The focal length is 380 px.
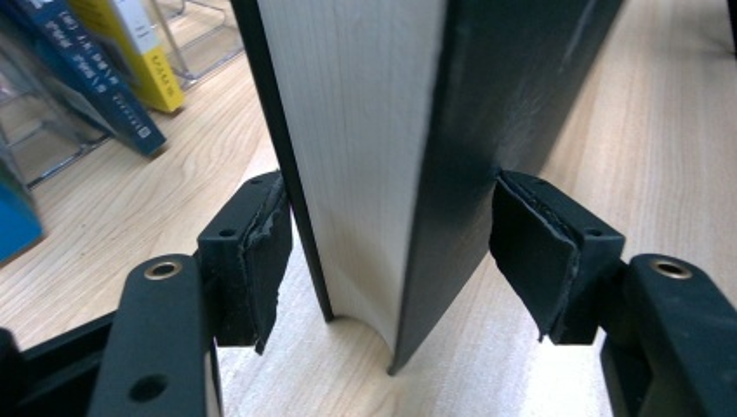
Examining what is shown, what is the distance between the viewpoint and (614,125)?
0.225 metres

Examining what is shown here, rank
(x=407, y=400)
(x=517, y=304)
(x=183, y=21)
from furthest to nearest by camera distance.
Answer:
(x=183, y=21), (x=517, y=304), (x=407, y=400)

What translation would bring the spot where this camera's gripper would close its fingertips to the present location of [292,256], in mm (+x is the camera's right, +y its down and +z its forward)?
(-40, 27, 68)

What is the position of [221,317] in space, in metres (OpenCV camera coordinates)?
(-0.030, 0.022, 0.077)

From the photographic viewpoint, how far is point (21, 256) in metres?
0.180

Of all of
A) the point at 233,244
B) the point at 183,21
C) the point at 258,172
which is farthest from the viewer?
the point at 183,21

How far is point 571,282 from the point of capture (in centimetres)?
7.5

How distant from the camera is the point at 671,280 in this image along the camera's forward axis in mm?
64

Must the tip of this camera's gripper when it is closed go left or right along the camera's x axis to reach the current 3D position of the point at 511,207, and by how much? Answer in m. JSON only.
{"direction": "right", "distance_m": 0.031}

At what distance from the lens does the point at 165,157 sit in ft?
0.724

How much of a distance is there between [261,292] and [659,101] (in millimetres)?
274

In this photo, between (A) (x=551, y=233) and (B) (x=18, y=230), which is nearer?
(A) (x=551, y=233)

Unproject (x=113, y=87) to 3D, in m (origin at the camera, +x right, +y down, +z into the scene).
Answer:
(-0.124, -0.059, 0.183)

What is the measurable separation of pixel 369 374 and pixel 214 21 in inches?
12.71

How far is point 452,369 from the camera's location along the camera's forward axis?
14.2 cm

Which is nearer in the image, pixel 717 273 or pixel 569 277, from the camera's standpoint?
pixel 569 277

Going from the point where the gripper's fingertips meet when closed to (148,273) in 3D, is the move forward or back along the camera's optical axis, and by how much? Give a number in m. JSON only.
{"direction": "back", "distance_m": 0.040}

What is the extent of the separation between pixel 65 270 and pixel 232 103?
0.136 meters

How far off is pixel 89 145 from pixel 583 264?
26.4 centimetres

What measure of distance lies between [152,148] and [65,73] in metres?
0.051

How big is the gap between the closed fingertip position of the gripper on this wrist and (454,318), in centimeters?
7.4

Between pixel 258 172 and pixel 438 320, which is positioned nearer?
pixel 438 320

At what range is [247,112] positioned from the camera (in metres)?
0.246

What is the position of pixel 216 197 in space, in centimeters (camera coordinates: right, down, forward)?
(-8.1, -0.6, 20.0)

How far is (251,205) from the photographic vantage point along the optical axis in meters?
0.085

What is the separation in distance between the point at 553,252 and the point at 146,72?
23.4cm

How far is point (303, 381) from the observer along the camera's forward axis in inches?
5.53
